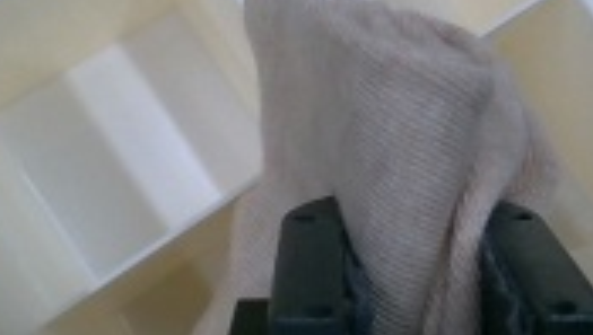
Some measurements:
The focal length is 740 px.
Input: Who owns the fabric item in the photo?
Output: The photo can't show who owns it.
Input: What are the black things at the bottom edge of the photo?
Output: gripper fingers
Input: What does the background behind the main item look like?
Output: blurry pale cream and white surfaces
Input: If I'm looking through this camera, how far away is the spot at x=1, y=258? In millimetres, please.
Output: approx. 141 mm
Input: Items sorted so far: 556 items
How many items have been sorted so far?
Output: So far, 556 items have been sorted.
